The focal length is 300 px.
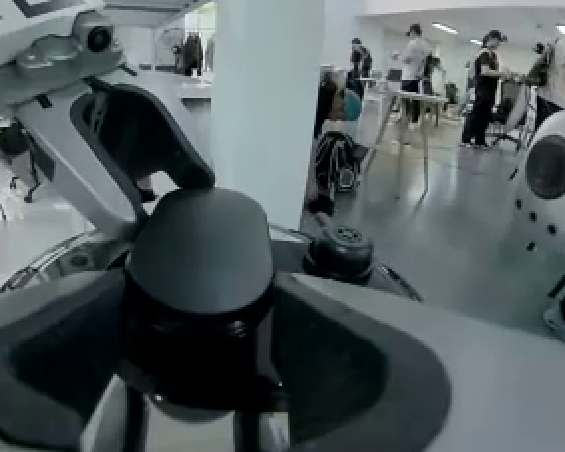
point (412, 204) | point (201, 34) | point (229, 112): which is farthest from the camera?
point (201, 34)

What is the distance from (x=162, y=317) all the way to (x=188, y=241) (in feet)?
0.10

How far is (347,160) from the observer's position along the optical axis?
6.861 feet

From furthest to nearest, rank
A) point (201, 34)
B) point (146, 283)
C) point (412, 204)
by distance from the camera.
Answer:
1. point (201, 34)
2. point (412, 204)
3. point (146, 283)

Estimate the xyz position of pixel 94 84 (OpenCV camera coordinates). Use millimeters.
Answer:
(-116, -84, 147)

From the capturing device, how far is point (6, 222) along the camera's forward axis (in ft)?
5.13

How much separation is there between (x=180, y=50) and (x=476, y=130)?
5.34 meters

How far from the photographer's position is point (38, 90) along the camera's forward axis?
11.1 cm

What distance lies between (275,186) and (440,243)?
1.38 meters

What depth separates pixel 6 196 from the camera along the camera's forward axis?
5.874 ft

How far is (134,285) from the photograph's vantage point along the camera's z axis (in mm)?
92

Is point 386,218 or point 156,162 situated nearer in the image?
point 156,162

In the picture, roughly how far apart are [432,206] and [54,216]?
108.99 inches

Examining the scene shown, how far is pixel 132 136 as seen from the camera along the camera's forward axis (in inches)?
7.41

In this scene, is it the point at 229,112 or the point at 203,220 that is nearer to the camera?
the point at 203,220

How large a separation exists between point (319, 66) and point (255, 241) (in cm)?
77.0

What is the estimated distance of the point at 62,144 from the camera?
0.12 metres

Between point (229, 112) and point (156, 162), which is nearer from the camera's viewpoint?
point (156, 162)

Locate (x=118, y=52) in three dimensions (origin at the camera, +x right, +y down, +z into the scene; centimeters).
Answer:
(-10.5, -11.0, 15.3)

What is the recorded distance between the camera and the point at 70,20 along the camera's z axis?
4.58 inches

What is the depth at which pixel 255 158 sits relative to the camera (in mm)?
798

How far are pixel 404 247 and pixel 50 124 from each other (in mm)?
1829

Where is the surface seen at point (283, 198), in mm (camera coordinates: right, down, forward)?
(4, -81, 911)
